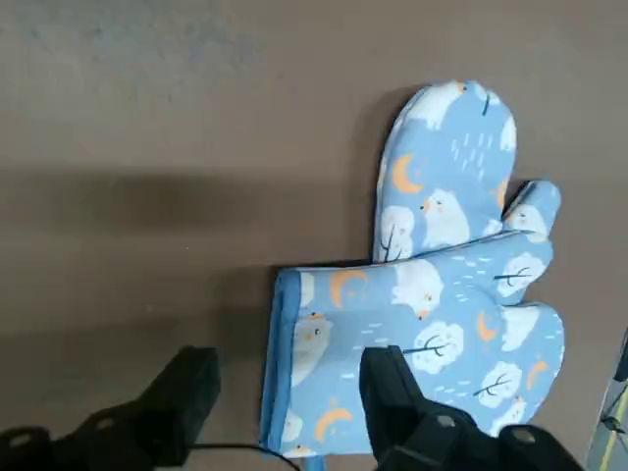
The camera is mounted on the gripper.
Q1. If I'm looking through this camera, how far away is the mitt seen at (432, 293)?
A1. 23.7 cm

Q2. As seen in the photo, which lies farther from the camera: pixel (207, 31) or pixel (393, 64)?
A2. pixel (393, 64)

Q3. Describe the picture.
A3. Two blue oven mitts patterned with white bears, trees and orange moons lie overlapping on a brownish surface, with black gripper fingers at the bottom edge.

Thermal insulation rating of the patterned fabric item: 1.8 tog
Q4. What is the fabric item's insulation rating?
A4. Its thermal insulation rating is 1.8 tog.

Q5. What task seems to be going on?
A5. The gripper seems to be reaching to pick up or move an oven mitt.

Q6. Depth-wise, which is further back, pixel (259, 181) or pixel (43, 168)?
A6. pixel (259, 181)

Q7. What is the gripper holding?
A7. It doesn't appear to be holding anything, though one finger is over or against the patterned blue fabric.

